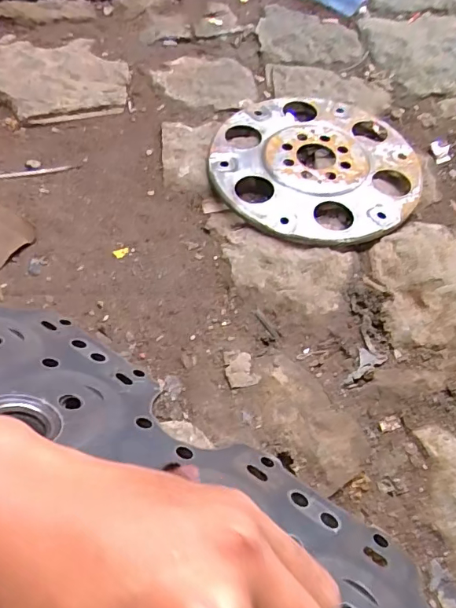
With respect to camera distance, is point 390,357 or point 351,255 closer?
point 390,357

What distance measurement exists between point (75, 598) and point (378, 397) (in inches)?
14.61

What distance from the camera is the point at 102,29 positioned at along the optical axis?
2.486ft

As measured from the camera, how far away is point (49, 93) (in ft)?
2.20

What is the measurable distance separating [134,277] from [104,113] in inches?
10.88

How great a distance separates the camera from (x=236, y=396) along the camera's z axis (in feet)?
1.50

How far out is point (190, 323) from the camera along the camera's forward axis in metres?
0.51

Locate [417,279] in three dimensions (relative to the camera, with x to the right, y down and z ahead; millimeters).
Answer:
(204, -27, 523)

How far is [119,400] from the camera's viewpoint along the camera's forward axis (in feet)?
1.17

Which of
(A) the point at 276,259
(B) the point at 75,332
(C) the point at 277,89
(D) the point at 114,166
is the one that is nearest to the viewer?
(B) the point at 75,332

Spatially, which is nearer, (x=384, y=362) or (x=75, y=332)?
(x=75, y=332)

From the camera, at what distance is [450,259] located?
1.765ft

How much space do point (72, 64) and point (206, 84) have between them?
0.627 feet

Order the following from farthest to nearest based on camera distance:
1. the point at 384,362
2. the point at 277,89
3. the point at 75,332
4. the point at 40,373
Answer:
the point at 277,89 → the point at 384,362 → the point at 75,332 → the point at 40,373

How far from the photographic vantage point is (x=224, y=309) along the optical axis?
0.52 meters

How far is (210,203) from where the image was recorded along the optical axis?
0.59m

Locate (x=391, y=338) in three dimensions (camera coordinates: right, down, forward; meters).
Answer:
(0.167, 0.036, 0.498)

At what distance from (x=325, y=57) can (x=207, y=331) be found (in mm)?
493

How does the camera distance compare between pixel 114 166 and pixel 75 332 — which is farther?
pixel 114 166

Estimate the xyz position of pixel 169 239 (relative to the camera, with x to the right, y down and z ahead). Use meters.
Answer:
(-0.068, -0.075, 0.566)

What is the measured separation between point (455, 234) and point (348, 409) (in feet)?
0.86

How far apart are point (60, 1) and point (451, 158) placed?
25.04 inches

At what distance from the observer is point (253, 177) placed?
593mm
